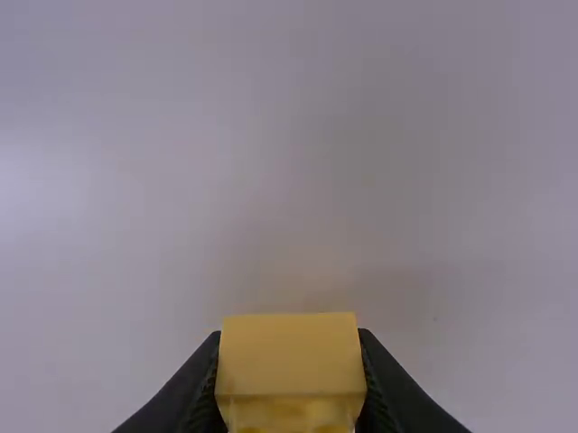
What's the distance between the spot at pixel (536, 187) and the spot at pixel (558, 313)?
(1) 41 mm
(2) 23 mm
(1)
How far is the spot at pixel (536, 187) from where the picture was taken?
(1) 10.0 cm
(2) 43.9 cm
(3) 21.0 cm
(1)
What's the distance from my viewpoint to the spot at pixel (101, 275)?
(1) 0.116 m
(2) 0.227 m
(1)
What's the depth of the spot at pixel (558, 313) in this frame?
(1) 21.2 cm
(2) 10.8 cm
(2)
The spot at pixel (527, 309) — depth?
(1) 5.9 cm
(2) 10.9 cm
(2)
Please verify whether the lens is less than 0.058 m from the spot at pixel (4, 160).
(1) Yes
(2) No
(2)
